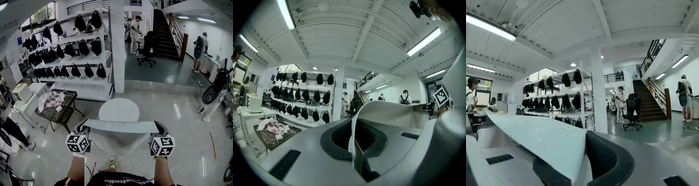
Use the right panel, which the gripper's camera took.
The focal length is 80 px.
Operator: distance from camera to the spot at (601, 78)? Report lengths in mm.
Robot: 1724 millimeters.
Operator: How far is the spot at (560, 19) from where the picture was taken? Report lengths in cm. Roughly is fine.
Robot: 131 centimeters.
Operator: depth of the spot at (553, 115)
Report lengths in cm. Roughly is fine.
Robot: 159 centimeters.
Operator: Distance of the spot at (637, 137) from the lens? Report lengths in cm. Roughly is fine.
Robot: 163 centimeters.
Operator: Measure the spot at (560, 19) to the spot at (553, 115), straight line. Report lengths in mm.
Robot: 1979 millimeters.
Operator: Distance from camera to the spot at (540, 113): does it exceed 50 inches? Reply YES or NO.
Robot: YES.
